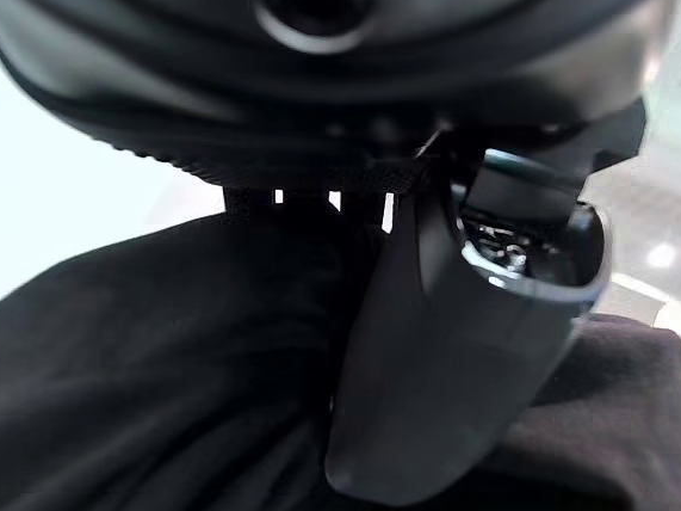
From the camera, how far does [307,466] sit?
0.10 meters

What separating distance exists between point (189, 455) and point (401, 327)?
0.218ft

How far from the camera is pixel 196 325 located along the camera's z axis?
0.10 meters

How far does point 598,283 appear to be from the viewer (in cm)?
6.2

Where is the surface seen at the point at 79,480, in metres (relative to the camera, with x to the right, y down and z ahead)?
(-0.063, 0.055, 0.087)

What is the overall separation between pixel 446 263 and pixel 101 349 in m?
0.09

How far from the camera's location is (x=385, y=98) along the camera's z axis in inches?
2.15

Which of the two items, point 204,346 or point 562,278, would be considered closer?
point 562,278

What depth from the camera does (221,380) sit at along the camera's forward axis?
3.95 inches

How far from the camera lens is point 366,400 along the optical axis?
0.09 metres

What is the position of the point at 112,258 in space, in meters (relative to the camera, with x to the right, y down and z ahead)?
(-0.069, 0.001, 0.110)

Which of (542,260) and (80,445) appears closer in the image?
(542,260)

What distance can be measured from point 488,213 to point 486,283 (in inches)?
0.57

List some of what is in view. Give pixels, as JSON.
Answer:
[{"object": "black cloth", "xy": [124, 388]}]

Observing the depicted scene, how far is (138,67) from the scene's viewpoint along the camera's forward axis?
0.05 meters

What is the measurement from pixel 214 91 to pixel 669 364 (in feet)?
0.47

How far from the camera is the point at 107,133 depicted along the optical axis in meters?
0.06
